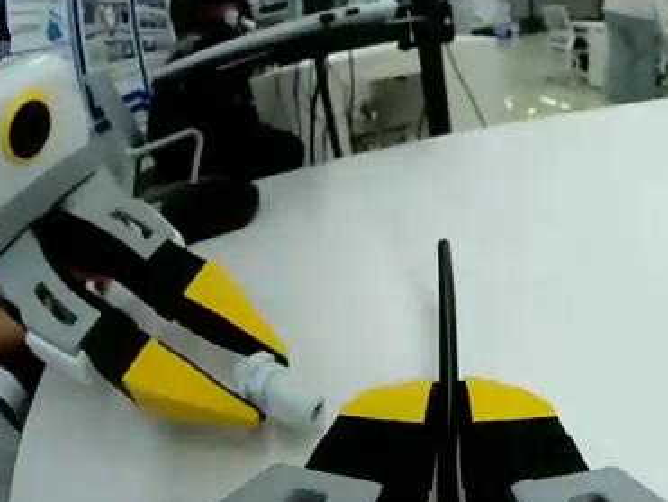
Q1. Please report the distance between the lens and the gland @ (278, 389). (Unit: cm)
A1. approx. 12 cm

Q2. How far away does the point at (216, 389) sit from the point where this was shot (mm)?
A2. approx. 121 mm

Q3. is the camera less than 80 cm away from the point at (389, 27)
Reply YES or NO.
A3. YES

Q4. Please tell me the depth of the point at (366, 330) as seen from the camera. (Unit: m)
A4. approx. 0.18 m

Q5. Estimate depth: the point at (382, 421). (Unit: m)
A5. approx. 0.08 m

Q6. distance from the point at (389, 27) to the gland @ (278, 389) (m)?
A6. approx. 0.36 m

